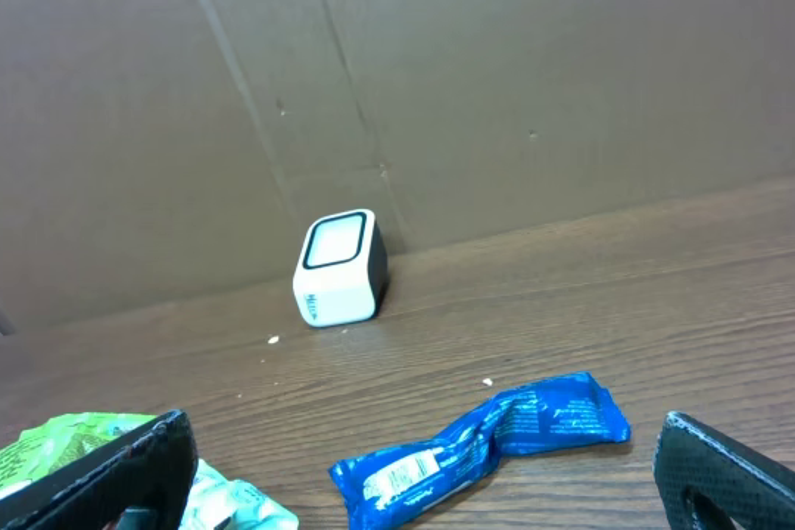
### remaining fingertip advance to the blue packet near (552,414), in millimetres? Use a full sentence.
Moving straight along its axis, the tool tip reaches the level of the blue packet near (552,414) after 161mm.

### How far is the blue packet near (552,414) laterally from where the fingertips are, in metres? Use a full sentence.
The lateral move that lines the hand up with the blue packet near (552,414) is 0.08m right.

